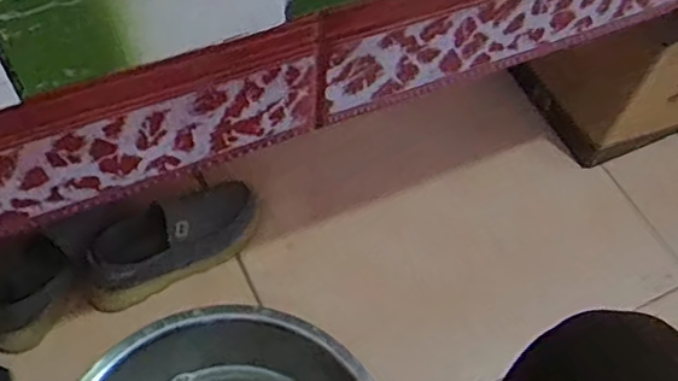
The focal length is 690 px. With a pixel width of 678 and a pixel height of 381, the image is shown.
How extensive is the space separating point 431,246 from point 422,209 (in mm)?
57

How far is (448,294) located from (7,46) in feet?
2.523

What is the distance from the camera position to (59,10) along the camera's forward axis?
0.326 meters

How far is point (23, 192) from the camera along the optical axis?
1.532 feet

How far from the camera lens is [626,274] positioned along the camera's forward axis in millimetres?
989

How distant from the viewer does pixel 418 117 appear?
110.8cm

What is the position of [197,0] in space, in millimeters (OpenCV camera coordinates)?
(-74, -100, 359)

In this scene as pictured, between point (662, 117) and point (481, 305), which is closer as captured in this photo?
point (481, 305)

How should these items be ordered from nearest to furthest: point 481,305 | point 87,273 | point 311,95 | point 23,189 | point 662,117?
point 23,189 → point 311,95 → point 87,273 → point 481,305 → point 662,117

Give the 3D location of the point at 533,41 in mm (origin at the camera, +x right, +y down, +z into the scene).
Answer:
(172, -132, 606)

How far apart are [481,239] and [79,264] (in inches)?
22.19

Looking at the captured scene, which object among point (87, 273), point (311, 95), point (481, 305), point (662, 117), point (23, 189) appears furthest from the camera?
point (662, 117)

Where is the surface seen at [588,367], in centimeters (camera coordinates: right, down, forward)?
(19.2, 13.6, 52.8)

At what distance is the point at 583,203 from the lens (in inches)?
40.53

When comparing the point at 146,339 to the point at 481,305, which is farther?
the point at 481,305

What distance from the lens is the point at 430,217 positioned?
1026 millimetres

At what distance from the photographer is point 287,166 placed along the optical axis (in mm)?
1069

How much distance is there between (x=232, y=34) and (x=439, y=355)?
2.235 feet

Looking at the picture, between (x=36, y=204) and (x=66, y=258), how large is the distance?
42.6 centimetres

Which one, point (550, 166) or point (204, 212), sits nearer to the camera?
point (204, 212)

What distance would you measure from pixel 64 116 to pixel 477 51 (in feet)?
1.098

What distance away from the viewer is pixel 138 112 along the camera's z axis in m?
0.460

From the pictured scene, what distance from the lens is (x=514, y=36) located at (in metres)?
0.588
